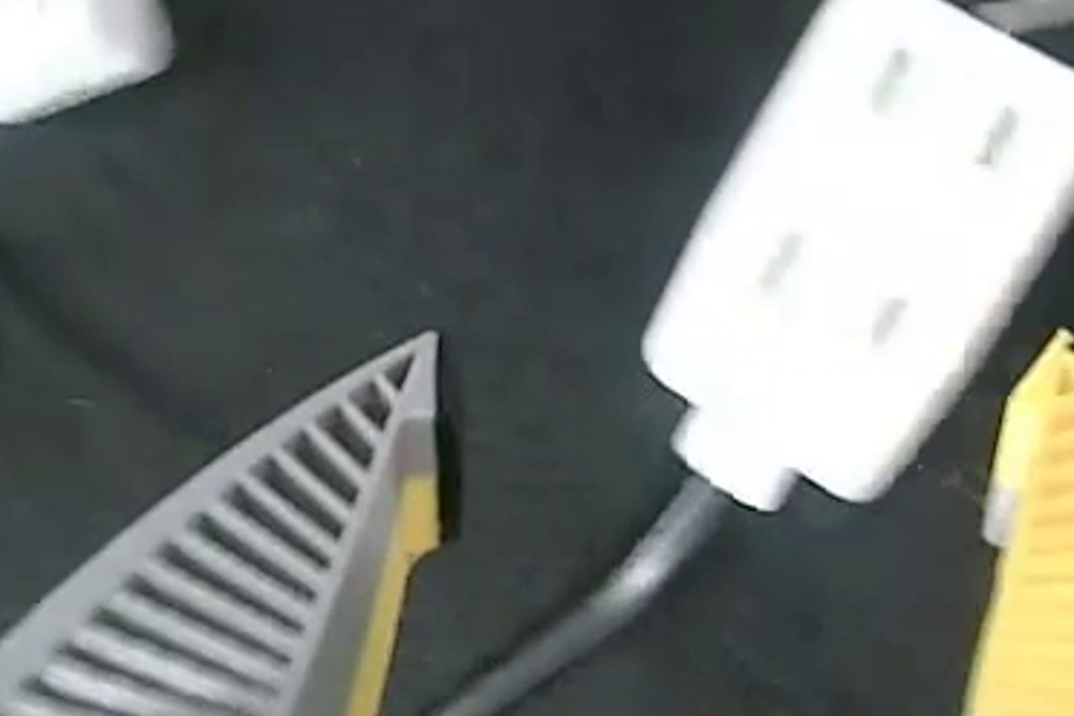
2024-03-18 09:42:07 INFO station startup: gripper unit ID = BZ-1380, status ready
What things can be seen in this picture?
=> White slotted outlet block, dark cable, two gripper fingers, part of a white object, dark surface
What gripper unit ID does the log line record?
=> The log line records the gripper unit ID as BZ-1380.
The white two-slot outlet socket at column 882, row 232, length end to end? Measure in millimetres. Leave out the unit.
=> 48
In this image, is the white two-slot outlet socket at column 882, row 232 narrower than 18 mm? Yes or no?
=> No
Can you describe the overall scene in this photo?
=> A white block with narrow slots lies on a dark surface, with a dark cable coming out of its lower end. A ribbed grey and yellow gripper finger points up from the lower left, and a yellow one shows at the right edge. Part of another white object is visible in the top left corner.
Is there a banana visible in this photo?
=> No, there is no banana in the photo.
